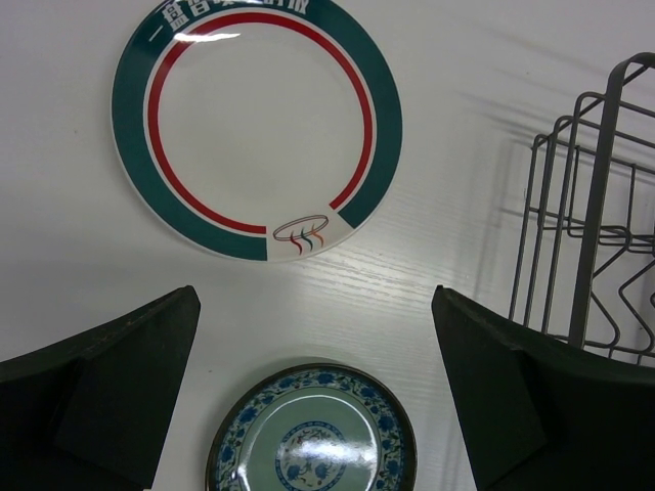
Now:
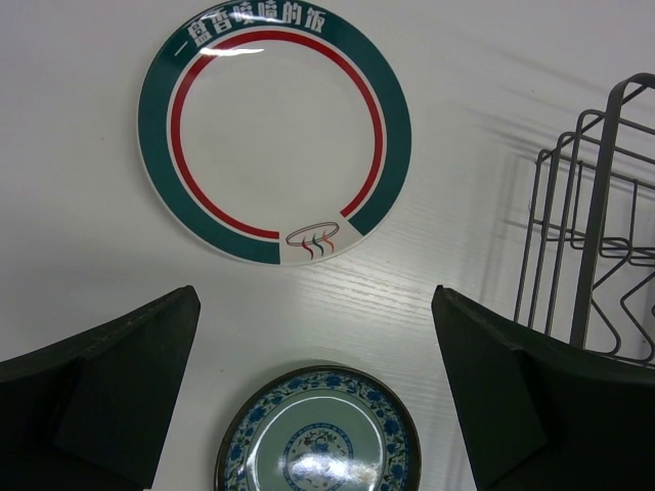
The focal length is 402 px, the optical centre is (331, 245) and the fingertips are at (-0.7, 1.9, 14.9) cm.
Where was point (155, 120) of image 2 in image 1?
[130, 113]
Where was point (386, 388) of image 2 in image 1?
[380, 384]
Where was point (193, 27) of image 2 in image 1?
[168, 9]
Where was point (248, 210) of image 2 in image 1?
[232, 204]
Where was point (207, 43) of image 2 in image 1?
[183, 27]
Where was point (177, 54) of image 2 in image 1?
[152, 40]
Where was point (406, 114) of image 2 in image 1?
[397, 101]
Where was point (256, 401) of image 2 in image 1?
[246, 402]
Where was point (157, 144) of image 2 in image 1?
[133, 140]
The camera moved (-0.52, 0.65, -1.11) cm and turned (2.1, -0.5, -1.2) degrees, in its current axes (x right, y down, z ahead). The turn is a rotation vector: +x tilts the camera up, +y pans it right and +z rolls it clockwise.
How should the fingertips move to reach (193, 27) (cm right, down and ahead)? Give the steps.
Match in image 1: (168, 9)
Lens distortion: small, but there's too little parallax to triangulate reliably
Depth ≈ 28.8 cm
Right of the camera ≈ -10.0 cm
Down from the camera ≈ -15.9 cm
From the fingertips = (right, down, depth) - fingertips = (-10.0, -15.9, 28.8) - (-0.7, 1.9, 14.9) = (-9.3, -17.8, 13.9) cm
Between the fingers? no
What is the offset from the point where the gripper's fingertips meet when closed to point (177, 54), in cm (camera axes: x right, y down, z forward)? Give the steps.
Match in image 1: (152, 40)
Lens distortion: small
Without the rotation = (152, 40) rotated by (-2.1, 0.5, 1.2) degrees = (163, 55)
Disparity in x = 163 - 177 = -14 px
Pixels from centre = 163 - 331 = -168 px
Depth = (focal length * move right - pixels from centre * move ahead) / disparity = (402 * (-0.52) - (-168) * (-1.11)) / (-14) = (-209.04 - 186.48) / (-14) = -395.52 / (-14) = 28.3 cm
Right of the camera ≈ -10.9 cm
Down from the camera ≈ -13.6 cm
From the fingertips = (right, down, depth) - fingertips = (-10.9, -13.6, 28.3) - (-0.7, 1.9, 14.9) = (-10.2, -15.5, 13.4) cm
Between the fingers? no
